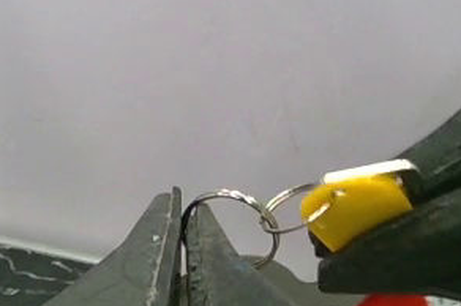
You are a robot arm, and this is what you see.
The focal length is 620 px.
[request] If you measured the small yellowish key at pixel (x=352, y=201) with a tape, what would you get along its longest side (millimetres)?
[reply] close to 26 millimetres
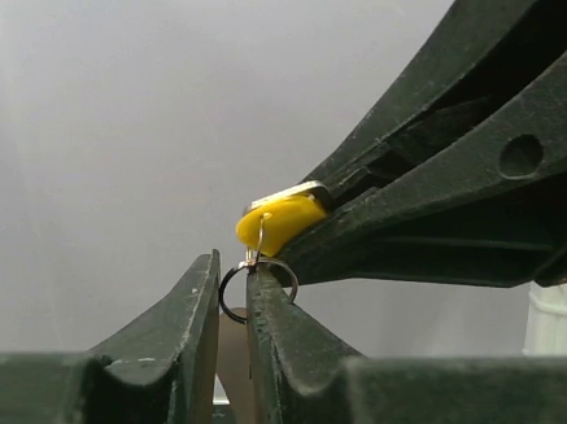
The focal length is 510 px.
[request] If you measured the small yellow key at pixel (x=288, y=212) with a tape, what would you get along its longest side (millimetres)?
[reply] close to 26 millimetres
